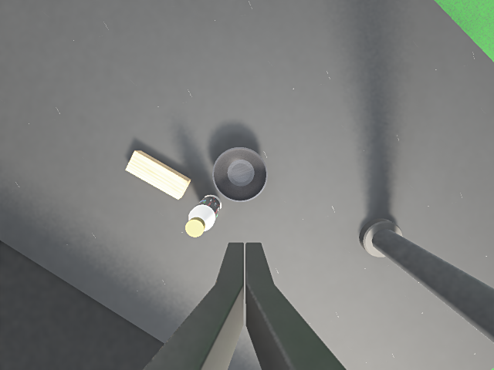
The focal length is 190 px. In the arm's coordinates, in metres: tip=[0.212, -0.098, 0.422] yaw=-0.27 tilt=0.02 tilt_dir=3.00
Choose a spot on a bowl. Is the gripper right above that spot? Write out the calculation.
Bowl: pixel (240, 174)
Where the gripper would land: (248, 174)
Offset right in the picture: about -0.018 m
Offset up in the picture: about -0.001 m
Picture right, in the arm's axes = (cos(yaw), sin(yaw)) = (cos(-0.27), sin(-0.27)) = (0.964, -0.267)
Picture up, in the arm's axes = (-sin(yaw), cos(yaw)) = (0.267, 0.964)
Move = offset right * picture right + offset up * picture up = -0.018 * (0.964, -0.267) + (-0.001) * (0.267, 0.964) = (-0.018, 0.004) m
New position = tip + move = (0.212, -0.098) + (-0.018, 0.004) = (0.194, -0.094) m
Length of the move = sqrt((-0.018)^2 + 0.004^2) = 0.018 m
Lined up (within 0.02 m)? 0.018 < 0.02, so yes
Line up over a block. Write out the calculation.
Block: pixel (157, 174)
Where the gripper would land: (248, 174)
Offset right in the picture: about -0.195 m
Offset up in the picture: about 0.001 m
Picture right, in the arm's axes = (cos(yaw), sin(yaw)) = (cos(-0.27), sin(-0.27)) = (0.964, -0.267)
Picture up, in the arm's axes = (-sin(yaw), cos(yaw)) = (0.267, 0.964)
Move = offset right * picture right + offset up * picture up = -0.195 * (0.964, -0.267) + 0.001 * (0.267, 0.964) = (-0.188, 0.053) m
New position = tip + move = (0.212, -0.098) + (-0.188, 0.053) = (0.024, -0.045) m
Length of the move = sqrt((-0.188)^2 + 0.053^2) = 0.195 m
Lined up before moving (within 0.02 m)? 0.195 >= 0.02, so no
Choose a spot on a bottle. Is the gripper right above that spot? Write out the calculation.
Bottle: pixel (203, 215)
Where the gripper would land: (248, 174)
Offset right in the picture: about -0.078 m
Offset up in the picture: about -0.059 m
Picture right, in the arm's axes = (cos(yaw), sin(yaw)) = (cos(-0.27), sin(-0.27)) = (0.964, -0.267)
Picture up, in the arm's axes = (-sin(yaw), cos(yaw)) = (0.267, 0.964)
Move = offset right * picture right + offset up * picture up = -0.078 * (0.964, -0.267) + (-0.059) * (0.267, 0.964) = (-0.091, -0.036) m
New position = tip + move = (0.212, -0.098) + (-0.091, -0.036) = (0.121, -0.134) m
Length of the move = sqrt((-0.091)^2 + (-0.036)^2) = 0.098 m
Lined up (within 0.02 m)? 0.098 >= 0.02, so no
